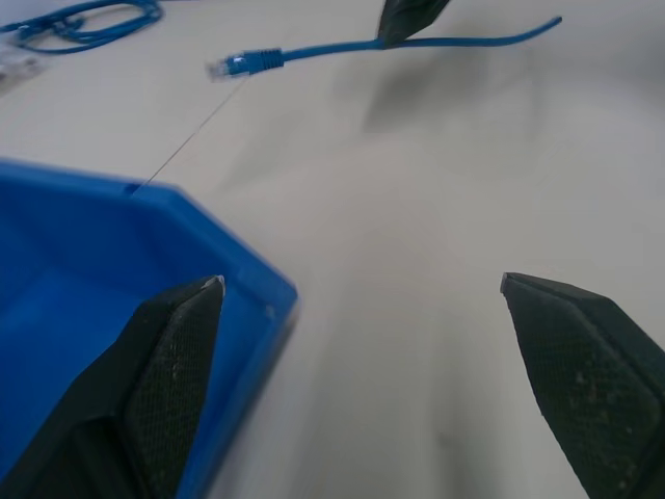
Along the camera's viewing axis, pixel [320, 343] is 0.172 m out.
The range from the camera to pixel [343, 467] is 0.138 m.
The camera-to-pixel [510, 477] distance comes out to 0.125 m.
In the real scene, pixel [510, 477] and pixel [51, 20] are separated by 0.698 m, point to point.
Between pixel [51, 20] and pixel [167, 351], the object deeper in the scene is pixel [51, 20].
